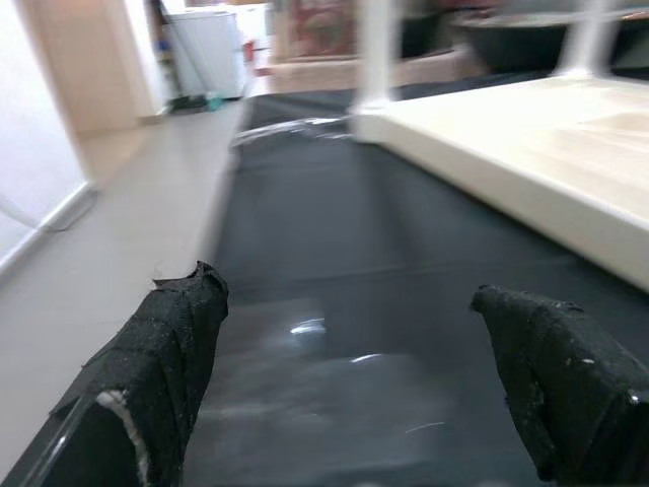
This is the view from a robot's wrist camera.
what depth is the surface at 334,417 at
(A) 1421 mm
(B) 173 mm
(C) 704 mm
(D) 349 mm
B
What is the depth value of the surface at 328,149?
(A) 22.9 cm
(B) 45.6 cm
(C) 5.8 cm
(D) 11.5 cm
B
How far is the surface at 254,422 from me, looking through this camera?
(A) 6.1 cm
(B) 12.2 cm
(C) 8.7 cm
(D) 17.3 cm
D
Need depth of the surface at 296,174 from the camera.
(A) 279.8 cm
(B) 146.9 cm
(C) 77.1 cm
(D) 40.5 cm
D
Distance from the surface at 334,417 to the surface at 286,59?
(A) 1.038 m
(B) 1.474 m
A
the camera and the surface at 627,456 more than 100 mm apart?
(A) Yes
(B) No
B
